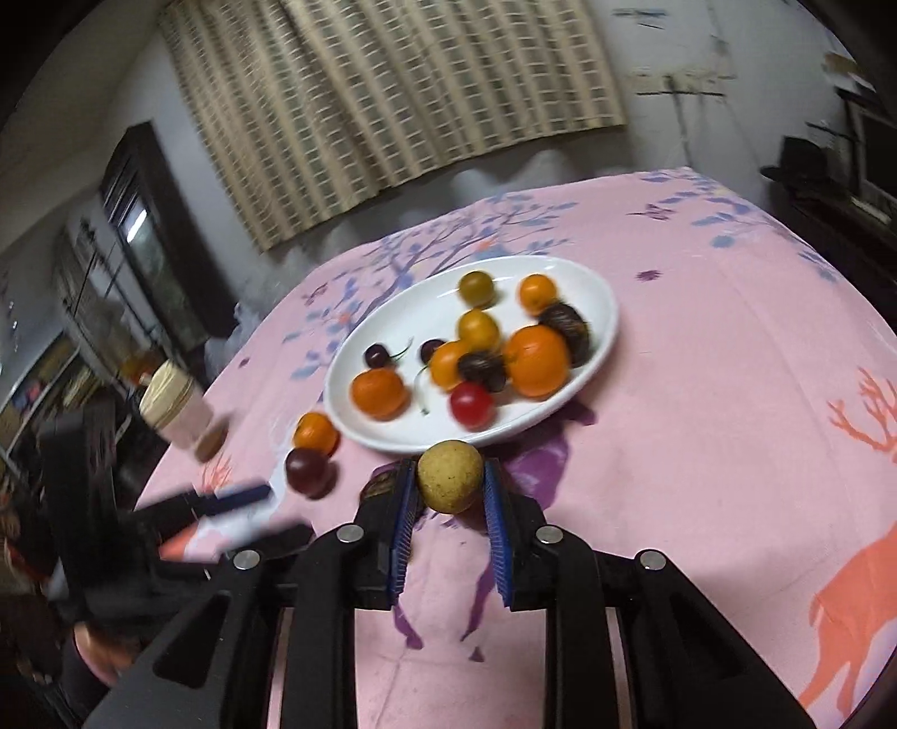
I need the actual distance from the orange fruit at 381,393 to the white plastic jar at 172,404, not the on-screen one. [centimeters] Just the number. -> 28.2
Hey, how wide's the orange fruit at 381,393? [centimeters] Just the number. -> 4.1
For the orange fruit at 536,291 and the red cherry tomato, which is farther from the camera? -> orange fruit
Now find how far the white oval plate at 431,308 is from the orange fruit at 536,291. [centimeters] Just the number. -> 13.4
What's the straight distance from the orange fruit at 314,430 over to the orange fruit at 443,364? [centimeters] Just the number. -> 12.1
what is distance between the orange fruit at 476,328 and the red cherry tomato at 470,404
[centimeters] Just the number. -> 7.5
